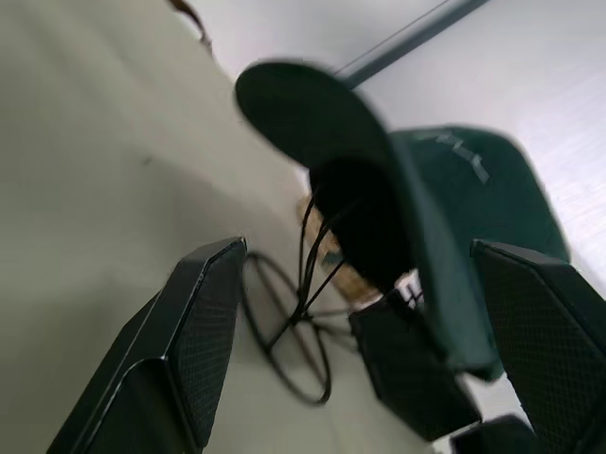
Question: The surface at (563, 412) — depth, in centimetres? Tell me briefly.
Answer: Looks like 6.5cm.

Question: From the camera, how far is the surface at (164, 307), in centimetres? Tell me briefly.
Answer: The camera is 6.6cm from the surface at (164, 307).

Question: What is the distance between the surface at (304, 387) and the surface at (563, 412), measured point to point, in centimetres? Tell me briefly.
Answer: Just about 21.5cm.

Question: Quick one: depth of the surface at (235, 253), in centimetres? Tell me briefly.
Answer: That's 9.4cm.

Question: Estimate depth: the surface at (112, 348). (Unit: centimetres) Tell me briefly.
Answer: The depth is 6.0cm.

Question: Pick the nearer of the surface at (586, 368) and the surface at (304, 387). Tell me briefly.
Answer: Looks like the surface at (586, 368).

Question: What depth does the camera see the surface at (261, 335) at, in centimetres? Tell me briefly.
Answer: I'd estimate 23.9cm.

